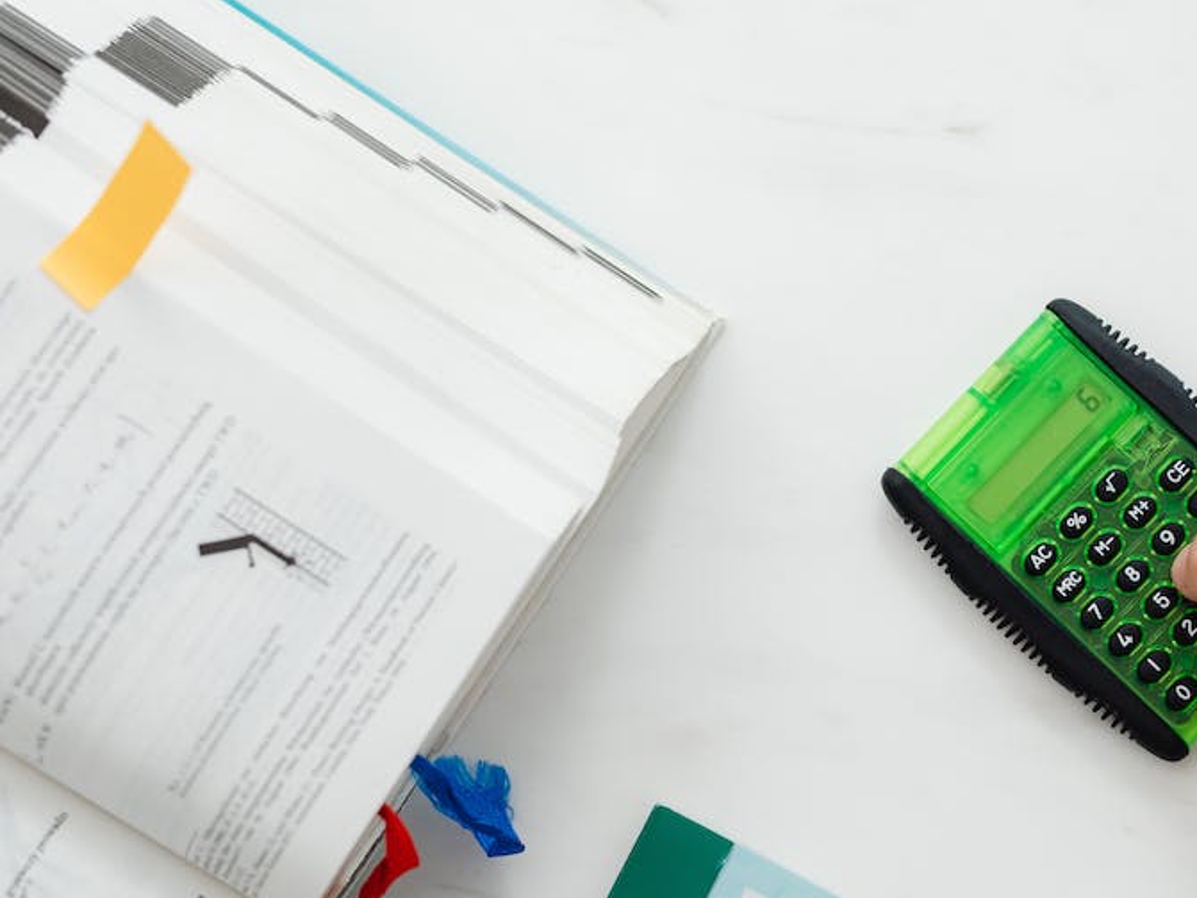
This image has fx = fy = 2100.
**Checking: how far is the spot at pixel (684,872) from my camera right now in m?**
0.477 meters

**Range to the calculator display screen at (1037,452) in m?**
0.471 meters

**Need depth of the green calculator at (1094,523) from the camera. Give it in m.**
0.469 meters

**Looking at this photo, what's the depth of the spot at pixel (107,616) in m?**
0.431 meters

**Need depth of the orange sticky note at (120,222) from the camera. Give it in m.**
0.420 meters

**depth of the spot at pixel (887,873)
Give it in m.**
0.477 meters

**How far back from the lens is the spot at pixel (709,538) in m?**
0.481 meters

